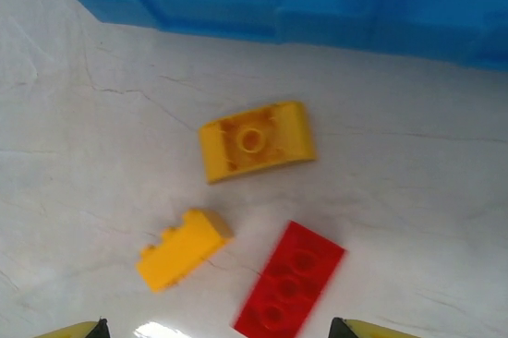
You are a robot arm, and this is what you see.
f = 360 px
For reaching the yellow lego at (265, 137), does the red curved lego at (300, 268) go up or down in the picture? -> Up.
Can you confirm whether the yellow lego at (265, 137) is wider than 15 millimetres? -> Yep.
